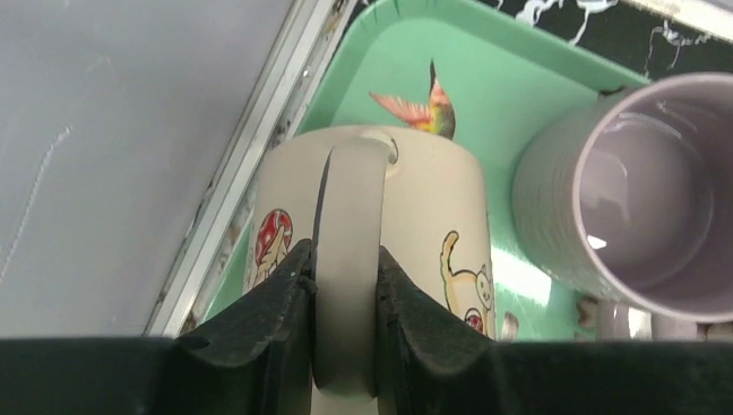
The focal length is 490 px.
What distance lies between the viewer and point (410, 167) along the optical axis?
15.6 centimetres

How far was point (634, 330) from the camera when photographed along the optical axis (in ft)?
0.753

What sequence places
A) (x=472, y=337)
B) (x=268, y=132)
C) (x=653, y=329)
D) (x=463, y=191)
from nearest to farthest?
(x=472, y=337), (x=463, y=191), (x=653, y=329), (x=268, y=132)

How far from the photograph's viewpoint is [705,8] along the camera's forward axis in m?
0.280

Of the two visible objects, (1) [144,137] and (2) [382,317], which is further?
(1) [144,137]

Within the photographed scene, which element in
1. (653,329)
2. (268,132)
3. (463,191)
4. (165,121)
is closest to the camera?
(463,191)

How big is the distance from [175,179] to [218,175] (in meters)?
0.050

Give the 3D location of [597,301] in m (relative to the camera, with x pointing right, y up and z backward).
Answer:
(0.122, -0.049, -0.262)

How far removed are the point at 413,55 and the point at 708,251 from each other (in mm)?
173

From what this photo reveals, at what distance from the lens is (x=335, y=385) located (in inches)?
4.23

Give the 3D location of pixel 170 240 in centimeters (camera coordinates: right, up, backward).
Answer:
(-12.7, -2.1, -31.2)

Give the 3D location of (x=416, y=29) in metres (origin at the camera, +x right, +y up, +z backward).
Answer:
(0.028, 0.099, -0.271)

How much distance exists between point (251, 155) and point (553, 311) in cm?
20.5

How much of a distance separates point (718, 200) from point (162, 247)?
0.302m

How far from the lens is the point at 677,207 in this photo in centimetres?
25.0

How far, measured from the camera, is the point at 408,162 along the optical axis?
0.157 metres

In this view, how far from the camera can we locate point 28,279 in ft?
0.647

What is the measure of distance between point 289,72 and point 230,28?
57 millimetres

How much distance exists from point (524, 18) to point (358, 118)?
107mm

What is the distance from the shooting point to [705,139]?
225 millimetres

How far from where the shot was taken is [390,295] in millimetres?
100

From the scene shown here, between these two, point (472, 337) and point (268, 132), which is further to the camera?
point (268, 132)

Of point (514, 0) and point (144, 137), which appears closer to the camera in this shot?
point (144, 137)
